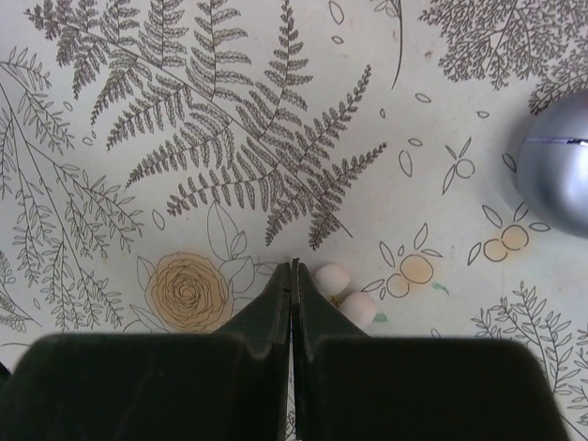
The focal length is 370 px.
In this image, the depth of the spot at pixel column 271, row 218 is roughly 15.1 cm.
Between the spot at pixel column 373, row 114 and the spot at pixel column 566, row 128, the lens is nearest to the spot at pixel column 566, row 128.
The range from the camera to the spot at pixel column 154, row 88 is 15.0 cm.
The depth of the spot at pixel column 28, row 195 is 17.2 cm.
